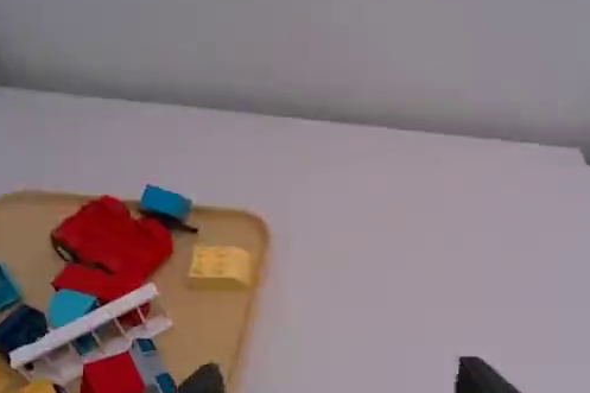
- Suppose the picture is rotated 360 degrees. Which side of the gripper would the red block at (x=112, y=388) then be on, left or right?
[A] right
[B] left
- [B] left
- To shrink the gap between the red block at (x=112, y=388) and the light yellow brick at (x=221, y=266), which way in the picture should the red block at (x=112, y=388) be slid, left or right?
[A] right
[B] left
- [A] right
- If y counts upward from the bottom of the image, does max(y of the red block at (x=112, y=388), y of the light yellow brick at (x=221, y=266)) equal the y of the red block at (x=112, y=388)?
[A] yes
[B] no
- [B] no
